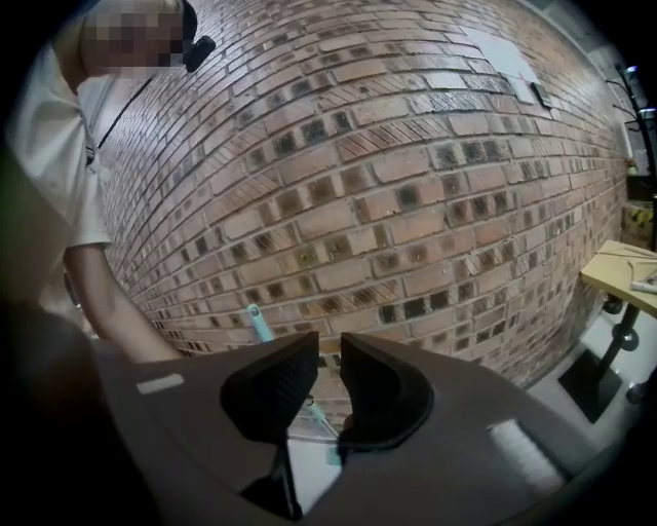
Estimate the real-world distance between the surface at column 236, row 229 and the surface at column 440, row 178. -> 45.8cm
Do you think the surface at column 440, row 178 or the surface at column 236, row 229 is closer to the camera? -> the surface at column 440, row 178
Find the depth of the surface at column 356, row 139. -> 25.2cm
